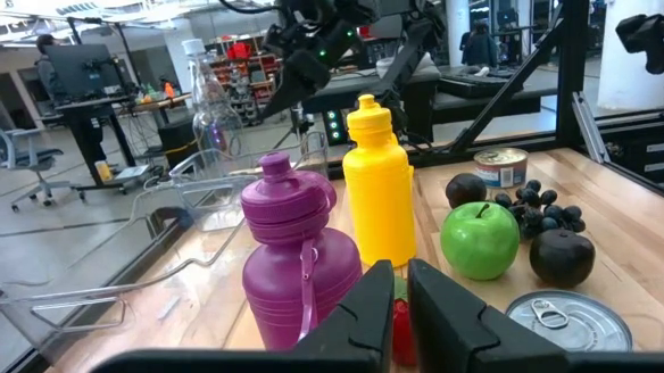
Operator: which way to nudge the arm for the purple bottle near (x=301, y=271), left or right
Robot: Left.
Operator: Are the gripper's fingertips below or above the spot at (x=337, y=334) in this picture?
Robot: Above.
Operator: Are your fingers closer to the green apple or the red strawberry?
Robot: The red strawberry.
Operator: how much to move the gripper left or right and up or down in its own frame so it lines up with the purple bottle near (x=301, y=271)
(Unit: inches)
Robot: Left 1.8 inches, down 1.7 inches.
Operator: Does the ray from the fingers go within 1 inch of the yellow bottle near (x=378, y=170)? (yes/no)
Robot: No.
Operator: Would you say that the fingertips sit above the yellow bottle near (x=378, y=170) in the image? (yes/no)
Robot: No.
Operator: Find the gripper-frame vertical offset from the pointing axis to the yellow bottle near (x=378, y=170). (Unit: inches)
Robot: Down 1.5 inches.
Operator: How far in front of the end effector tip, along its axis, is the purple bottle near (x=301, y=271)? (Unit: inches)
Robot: Around 3.0 inches.
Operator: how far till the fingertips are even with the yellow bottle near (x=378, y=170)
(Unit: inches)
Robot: Around 11.0 inches.
